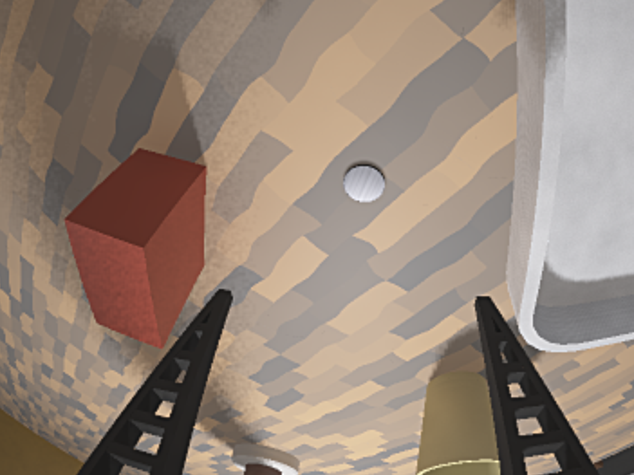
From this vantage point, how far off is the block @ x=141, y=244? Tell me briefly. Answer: Estimated at 147mm.
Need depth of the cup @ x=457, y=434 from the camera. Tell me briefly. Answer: Approximately 230mm.
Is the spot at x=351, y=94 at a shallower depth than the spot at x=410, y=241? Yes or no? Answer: yes
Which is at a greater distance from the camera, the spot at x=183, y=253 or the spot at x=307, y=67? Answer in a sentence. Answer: My answer is the spot at x=183, y=253.
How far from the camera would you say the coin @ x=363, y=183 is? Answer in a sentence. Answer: The depth is 186mm.
